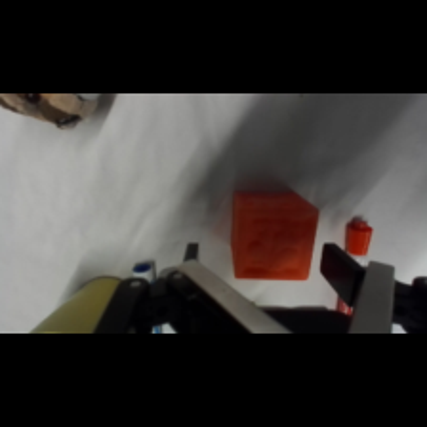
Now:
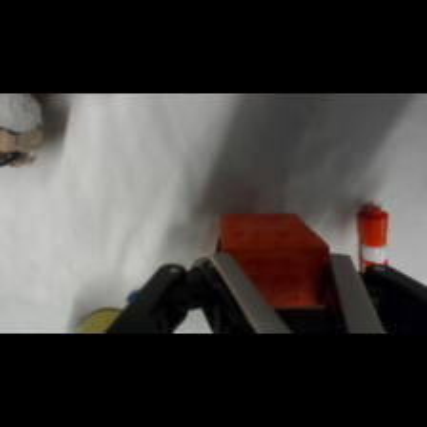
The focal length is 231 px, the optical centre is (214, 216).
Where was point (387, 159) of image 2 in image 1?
[378, 183]
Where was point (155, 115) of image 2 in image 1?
[195, 109]
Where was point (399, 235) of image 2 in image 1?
[377, 249]
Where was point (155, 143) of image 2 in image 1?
[189, 133]
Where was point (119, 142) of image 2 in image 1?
[158, 125]
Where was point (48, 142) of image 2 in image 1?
[93, 113]
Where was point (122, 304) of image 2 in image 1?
[126, 274]
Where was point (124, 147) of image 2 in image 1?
[162, 131]
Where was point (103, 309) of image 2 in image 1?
[106, 277]
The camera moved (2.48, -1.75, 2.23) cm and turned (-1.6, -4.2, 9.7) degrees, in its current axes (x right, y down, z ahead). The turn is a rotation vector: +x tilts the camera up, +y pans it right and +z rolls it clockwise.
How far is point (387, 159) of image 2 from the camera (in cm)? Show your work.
Same point in image 1: (378, 183)
Lens distortion: small
Corrected for the turn = (378, 183) rotated by (1.6, 4.2, -9.7) degrees = (397, 144)
Disparity in y = 144 - 159 = -15 px
Pixels from centre = 144 - 216 = -72 px
Depth = (focal length * move down - pixels from centre * move ahead) / disparity = (231 * (-1.75) - (-72) * 2.23) / (-15) = (-404.25 - (-160.56)) / (-15) = -243.69 / (-15) = 16.2 cm
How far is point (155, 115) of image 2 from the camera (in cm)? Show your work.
Same point in image 1: (195, 109)
Lens distortion: small
Corrected for the turn = (195, 109) rotated by (1.6, 4.2, -9.7) degrees = (193, 105)
Disparity in x = 193 - 155 = 38 px
Pixels from centre = 193 - 214 = -21 px
Depth = (focal length * move right - pixels from centre * move ahead) / disparity = (231 * 2.48 - (-21) * 2.23) / 38 = (572.88 - (-46.83)) / 38 = 619.71 / 38 = 16.3 cm
